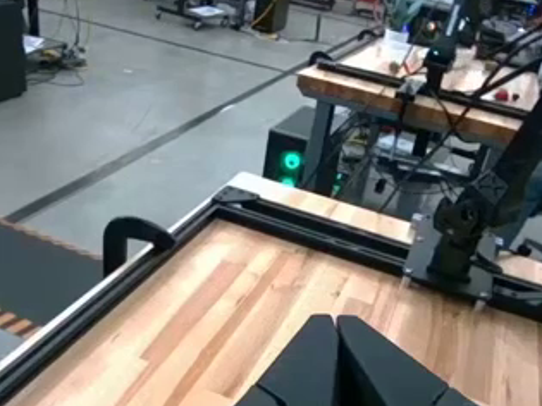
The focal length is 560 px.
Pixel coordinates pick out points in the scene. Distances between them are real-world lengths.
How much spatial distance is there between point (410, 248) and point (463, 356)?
22.3 cm

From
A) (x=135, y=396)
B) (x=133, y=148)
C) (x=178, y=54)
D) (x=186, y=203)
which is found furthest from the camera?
(x=178, y=54)

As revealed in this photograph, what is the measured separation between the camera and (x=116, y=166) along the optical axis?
313.5cm

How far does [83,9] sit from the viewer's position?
6.087m

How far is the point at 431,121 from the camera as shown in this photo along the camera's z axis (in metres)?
1.793

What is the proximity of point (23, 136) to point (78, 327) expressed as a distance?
300.8cm

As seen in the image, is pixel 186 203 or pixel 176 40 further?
pixel 176 40

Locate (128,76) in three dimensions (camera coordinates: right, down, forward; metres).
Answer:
(-1.137, -1.003, 4.595)

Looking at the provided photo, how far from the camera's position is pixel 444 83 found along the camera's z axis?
6.344 ft

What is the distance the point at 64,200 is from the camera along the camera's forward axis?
2723 mm

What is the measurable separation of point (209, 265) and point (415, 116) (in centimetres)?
122.7

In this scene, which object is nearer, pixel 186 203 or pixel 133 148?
pixel 186 203

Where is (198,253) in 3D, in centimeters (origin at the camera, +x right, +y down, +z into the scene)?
(-10.3, 7.4, 80.3)

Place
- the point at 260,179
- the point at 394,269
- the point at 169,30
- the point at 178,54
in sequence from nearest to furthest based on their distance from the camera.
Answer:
1. the point at 394,269
2. the point at 260,179
3. the point at 178,54
4. the point at 169,30

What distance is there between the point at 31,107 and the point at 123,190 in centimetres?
129.1

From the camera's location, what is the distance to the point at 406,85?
1.872 m

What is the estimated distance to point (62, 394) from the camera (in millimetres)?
541

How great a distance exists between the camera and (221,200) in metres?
0.925

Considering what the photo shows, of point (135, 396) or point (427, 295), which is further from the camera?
point (427, 295)

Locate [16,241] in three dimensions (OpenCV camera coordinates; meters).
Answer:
(-1.056, 0.164, 2.344)

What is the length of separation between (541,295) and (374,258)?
244mm

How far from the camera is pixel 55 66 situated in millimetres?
4476

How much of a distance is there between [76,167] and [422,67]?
6.212 feet
